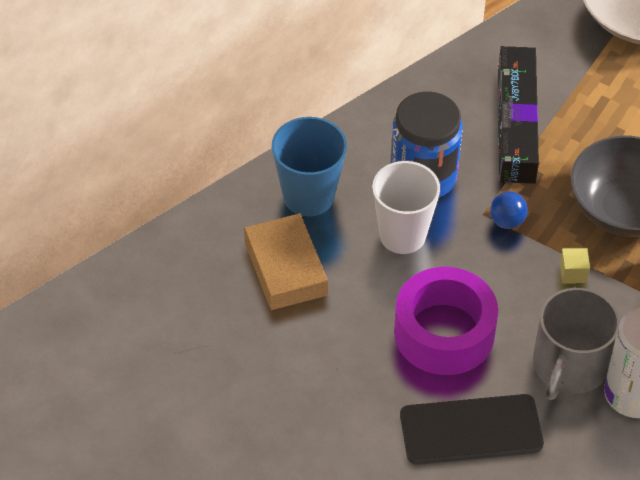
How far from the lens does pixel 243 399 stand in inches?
81.33

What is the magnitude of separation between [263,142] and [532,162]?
77.0cm

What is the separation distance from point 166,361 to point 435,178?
360 millimetres

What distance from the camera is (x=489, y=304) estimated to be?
6.845ft

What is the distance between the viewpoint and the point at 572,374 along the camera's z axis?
2045mm

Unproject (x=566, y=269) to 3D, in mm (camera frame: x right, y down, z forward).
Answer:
(275, 33, 2141)

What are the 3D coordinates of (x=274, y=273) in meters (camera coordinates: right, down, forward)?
(-0.050, 0.037, 2.131)

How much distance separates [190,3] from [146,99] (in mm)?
159

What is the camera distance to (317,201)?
219.0 cm

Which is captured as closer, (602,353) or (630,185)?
(602,353)

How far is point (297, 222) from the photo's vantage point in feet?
7.13

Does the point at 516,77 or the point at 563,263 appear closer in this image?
the point at 563,263

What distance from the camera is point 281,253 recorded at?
7.047 feet

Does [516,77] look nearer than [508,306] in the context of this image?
No

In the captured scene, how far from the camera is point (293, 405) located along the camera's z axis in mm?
2062

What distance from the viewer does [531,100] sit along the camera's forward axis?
2.27 metres

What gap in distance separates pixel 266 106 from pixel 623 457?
39.77 inches
